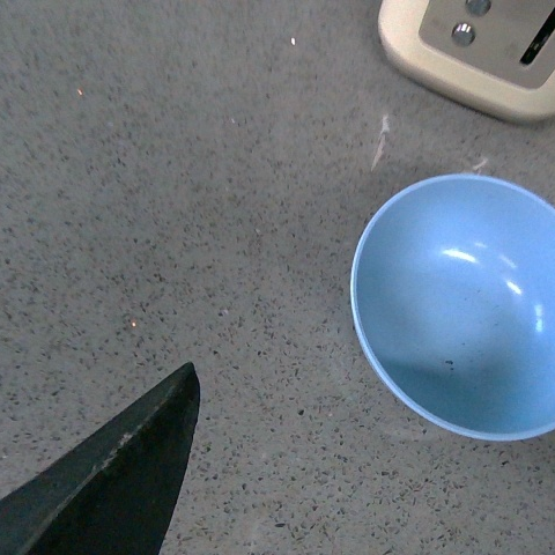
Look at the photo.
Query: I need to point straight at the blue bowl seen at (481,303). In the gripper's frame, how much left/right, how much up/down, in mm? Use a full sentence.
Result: The alignment correction needed for the blue bowl seen at (481,303) in the gripper's frame is 74 millimetres to the right and 80 millimetres down.
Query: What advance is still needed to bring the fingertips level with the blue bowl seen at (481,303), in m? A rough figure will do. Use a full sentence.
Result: Along where the gripper points, the separation between its tips and the blue bowl seen at (481,303) is 0.16 metres.
